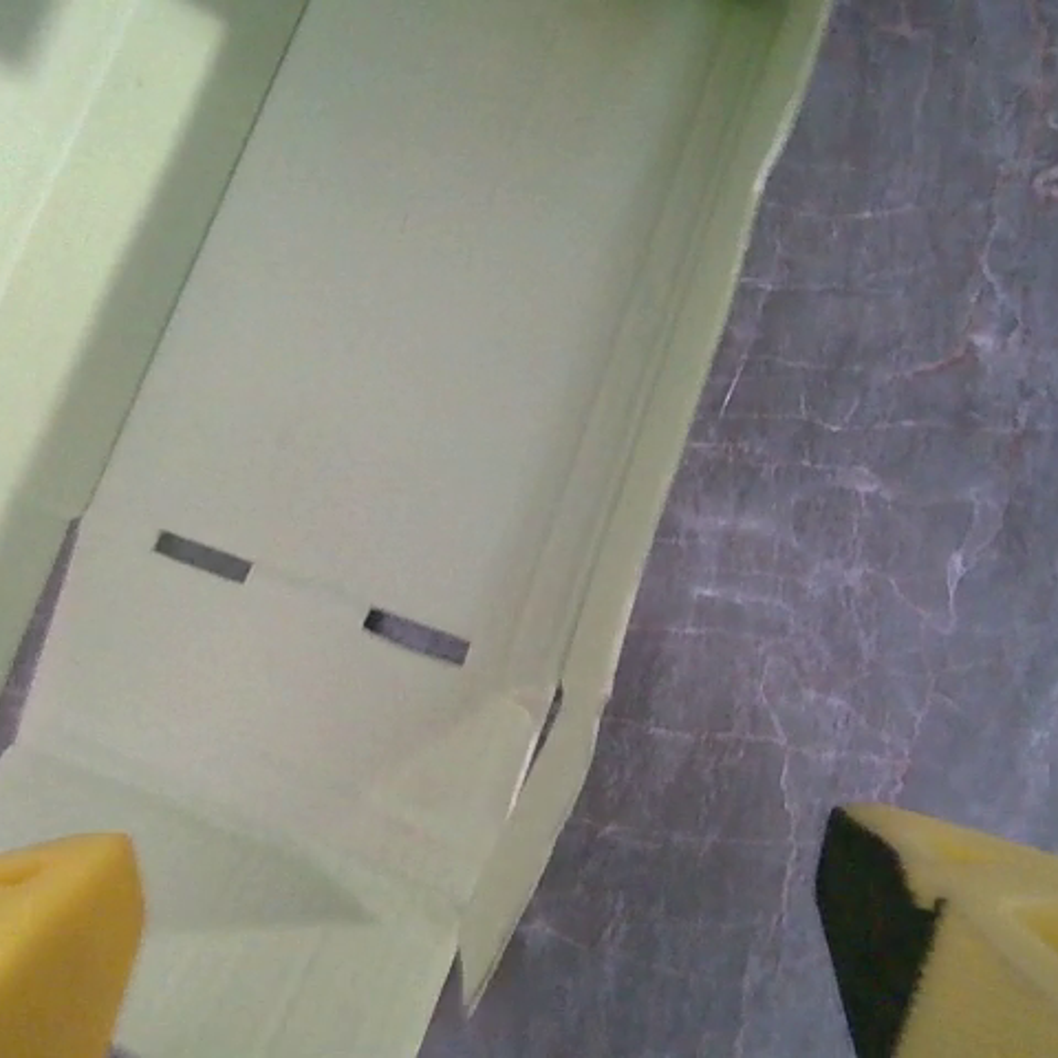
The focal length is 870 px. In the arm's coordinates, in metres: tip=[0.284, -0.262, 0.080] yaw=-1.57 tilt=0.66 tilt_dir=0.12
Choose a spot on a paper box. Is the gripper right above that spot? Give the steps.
Paper box: pixel (366, 530)
Where the gripper would land: (516, 795)
Gap right in the image ≈ -0.028 m
Gap up in the image ≈ 0.050 m
Image right, in the arm's axes = (cos(yaw), sin(yaw)) = (cos(-1.57), sin(-1.57)) = (0.001, -1.000)
Image up, in the arm's axes = (-sin(yaw), cos(yaw)) = (1.000, 0.001)
Move = gap right × image right + gap up × image up = -0.028 × (0.001, -1.000) + 0.050 × (1.000, 0.001) = (0.050, 0.028) m
New position = tip + move = (0.284, -0.262) + (0.050, 0.028) = (0.334, -0.234) m
Distance to move = √(0.050² + 0.028²) = 0.057 m
Lined up (within 0.02 m)? 0.057 ≥ 0.02, so no
